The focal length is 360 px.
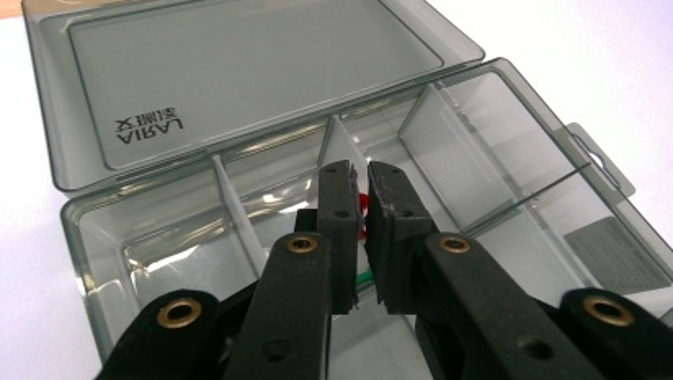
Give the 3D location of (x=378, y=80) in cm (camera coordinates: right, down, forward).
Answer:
(2.2, -5.8, 18.8)

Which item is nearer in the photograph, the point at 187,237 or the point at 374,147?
the point at 187,237

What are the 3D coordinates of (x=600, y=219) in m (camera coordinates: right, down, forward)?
(0.119, 0.013, 0.158)

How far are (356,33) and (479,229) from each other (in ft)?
0.427

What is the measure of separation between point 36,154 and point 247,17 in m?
0.124

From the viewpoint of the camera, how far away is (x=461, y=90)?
0.180m

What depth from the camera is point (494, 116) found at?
185mm

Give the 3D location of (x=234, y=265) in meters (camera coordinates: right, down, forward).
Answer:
(-0.043, 0.031, 0.147)

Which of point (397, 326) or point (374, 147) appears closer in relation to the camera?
point (397, 326)

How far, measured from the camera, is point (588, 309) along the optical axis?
2.39 inches

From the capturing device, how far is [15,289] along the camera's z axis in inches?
5.14

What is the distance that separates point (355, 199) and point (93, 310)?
0.079m

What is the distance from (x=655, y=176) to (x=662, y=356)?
0.728ft

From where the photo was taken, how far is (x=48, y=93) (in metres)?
0.153

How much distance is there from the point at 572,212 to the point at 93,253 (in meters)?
0.198

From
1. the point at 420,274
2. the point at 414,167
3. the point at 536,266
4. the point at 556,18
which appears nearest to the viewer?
the point at 420,274

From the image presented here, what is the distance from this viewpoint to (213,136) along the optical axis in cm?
15.4

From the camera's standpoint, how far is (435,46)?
0.200 meters

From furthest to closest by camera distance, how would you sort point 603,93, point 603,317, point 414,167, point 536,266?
point 603,93
point 414,167
point 536,266
point 603,317

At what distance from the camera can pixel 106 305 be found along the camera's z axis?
0.345 ft

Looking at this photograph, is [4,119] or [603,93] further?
[603,93]

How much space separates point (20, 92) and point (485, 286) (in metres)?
0.212

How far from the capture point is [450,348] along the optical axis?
69 mm
